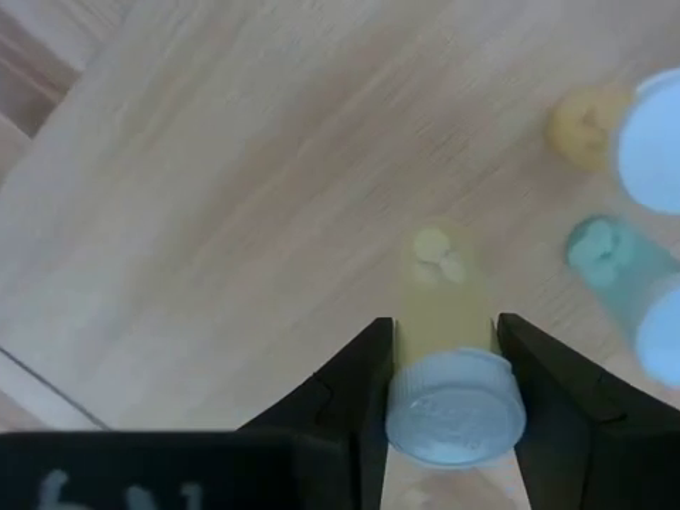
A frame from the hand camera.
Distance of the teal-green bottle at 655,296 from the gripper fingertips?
0.047 metres
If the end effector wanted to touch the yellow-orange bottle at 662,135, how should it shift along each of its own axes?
Right 0.038 metres; up 0.047 metres; back 0.008 metres
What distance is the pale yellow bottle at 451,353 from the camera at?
0.085 metres
